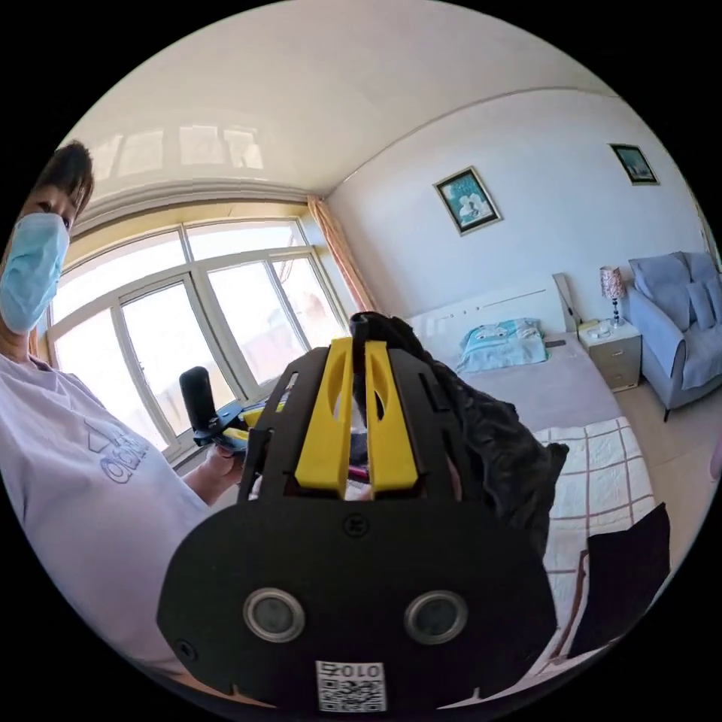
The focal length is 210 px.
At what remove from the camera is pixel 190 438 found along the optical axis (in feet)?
4.497

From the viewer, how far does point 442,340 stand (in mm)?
2561

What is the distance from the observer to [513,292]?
6.064 feet

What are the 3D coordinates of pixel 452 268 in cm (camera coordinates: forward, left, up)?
(216.6, -108.1, 117.7)

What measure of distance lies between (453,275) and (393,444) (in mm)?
2636

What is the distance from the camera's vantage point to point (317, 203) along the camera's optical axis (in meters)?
2.410

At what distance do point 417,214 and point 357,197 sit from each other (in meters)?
0.961

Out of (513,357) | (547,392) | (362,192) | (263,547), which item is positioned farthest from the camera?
(362,192)

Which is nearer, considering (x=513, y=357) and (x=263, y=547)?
(x=263, y=547)

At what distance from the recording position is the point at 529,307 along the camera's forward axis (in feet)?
5.819

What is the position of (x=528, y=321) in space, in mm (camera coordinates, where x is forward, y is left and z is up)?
(1759, -1768, 493)

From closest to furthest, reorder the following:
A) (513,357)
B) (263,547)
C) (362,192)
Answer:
(263,547) → (513,357) → (362,192)

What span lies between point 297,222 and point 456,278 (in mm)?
2416

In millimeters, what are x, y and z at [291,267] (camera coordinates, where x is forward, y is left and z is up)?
(2538, 928, 1354)

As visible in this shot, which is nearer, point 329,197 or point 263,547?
point 263,547

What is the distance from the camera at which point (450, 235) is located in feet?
6.598

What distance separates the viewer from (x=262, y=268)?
7.261 ft

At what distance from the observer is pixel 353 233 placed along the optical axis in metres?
2.654

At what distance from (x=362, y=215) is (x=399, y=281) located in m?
1.102

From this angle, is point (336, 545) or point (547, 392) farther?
point (547, 392)

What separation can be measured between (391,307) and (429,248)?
0.961 metres

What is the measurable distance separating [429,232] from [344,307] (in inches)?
59.56

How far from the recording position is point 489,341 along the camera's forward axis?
6.184ft
